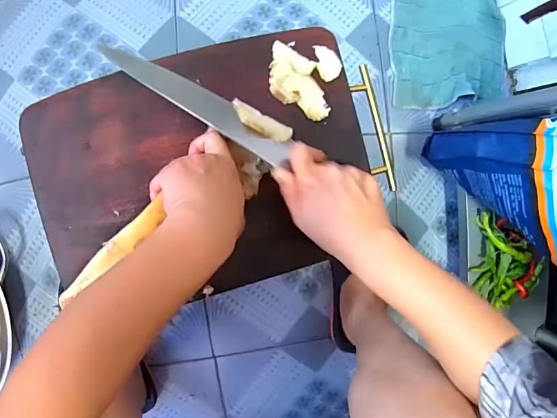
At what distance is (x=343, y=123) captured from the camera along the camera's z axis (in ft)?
1.488

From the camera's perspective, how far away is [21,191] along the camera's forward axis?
1.767 ft

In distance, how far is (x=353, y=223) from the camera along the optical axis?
37.5 cm

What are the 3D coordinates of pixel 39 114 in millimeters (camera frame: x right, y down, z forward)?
(-252, -111, 394)

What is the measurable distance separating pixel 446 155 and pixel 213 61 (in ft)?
1.021

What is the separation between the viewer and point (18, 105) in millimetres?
531

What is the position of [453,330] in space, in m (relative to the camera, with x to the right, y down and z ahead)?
(0.140, 0.093, 0.308)

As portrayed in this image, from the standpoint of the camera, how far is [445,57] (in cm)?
65.9

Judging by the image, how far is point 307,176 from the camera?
0.389m

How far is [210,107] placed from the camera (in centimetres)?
41.9

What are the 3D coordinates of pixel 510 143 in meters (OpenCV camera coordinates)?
(0.268, -0.087, 0.444)

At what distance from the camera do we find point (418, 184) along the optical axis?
66.0 cm

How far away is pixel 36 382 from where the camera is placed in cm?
19.7
